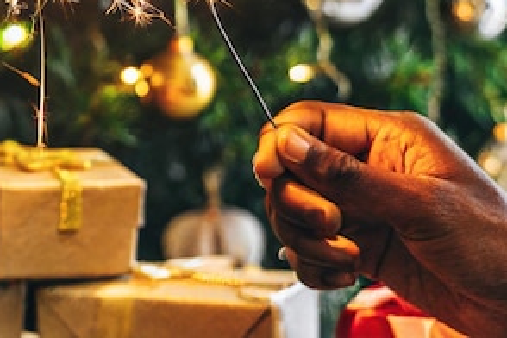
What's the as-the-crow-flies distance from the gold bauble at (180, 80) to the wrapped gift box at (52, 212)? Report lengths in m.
0.28 metres
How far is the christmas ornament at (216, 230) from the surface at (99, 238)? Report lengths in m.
0.36 metres
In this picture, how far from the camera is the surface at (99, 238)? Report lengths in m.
1.28 metres
